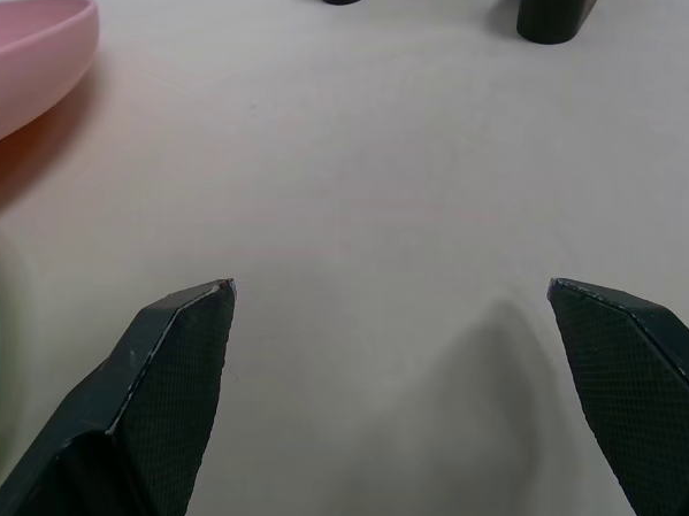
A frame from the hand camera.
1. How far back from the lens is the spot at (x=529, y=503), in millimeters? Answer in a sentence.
From the lens, the spot at (x=529, y=503) is about 89 mm away.
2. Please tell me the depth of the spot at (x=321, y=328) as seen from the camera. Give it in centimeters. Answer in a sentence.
The spot at (x=321, y=328) lies at roughly 11.8 cm from the camera.
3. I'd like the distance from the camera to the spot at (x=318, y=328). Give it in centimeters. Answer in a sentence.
Along the camera's viewing axis, the spot at (x=318, y=328) is 11.8 cm out.
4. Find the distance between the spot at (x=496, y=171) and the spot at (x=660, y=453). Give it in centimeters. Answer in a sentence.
The distance of the spot at (x=496, y=171) from the spot at (x=660, y=453) is about 9.9 cm.
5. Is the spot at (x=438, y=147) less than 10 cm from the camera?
no
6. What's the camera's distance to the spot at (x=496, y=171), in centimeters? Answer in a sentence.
From the viewpoint of this photo, the spot at (x=496, y=171) is 14.6 cm away.
